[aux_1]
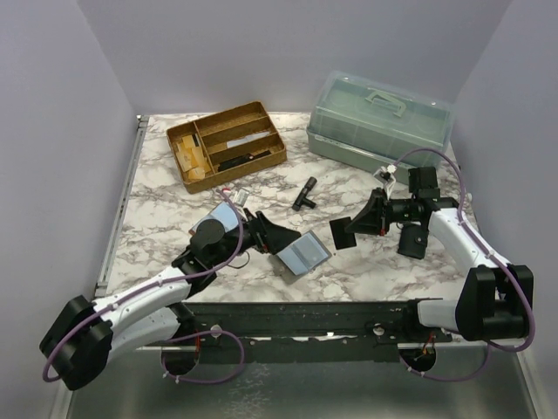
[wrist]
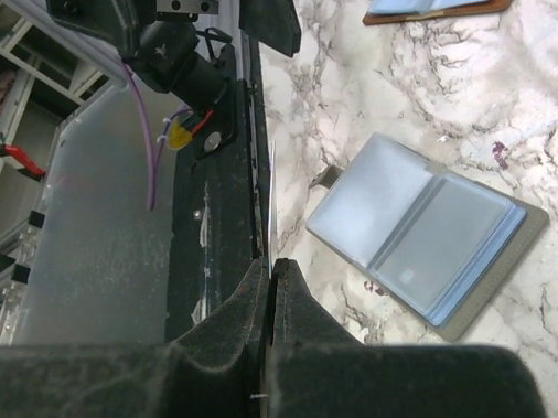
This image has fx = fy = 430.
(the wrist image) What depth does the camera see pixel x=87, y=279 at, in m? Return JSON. {"value_m": 0.625}
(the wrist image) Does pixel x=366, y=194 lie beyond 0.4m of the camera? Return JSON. {"value": false}
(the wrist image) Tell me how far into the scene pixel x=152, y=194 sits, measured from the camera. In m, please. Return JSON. {"value_m": 0.600}
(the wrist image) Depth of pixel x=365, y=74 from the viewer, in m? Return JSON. {"value_m": 0.437}
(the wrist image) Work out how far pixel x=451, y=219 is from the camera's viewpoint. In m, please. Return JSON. {"value_m": 0.297}
